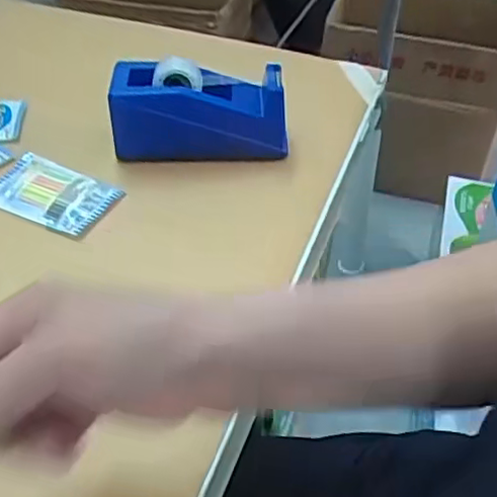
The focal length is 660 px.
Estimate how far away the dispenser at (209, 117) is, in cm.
56.9
